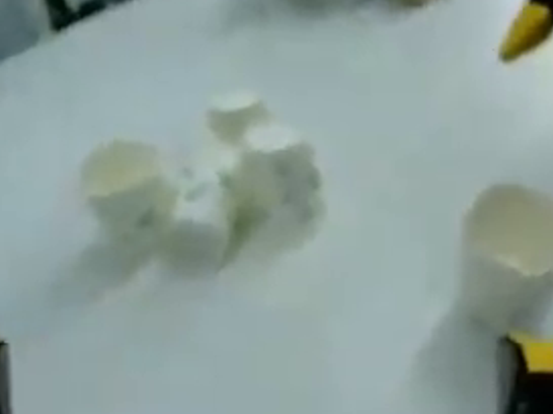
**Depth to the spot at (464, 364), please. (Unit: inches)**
10.1 inches

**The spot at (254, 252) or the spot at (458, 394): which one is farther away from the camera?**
the spot at (254, 252)

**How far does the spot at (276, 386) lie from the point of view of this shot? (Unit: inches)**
10.5 inches

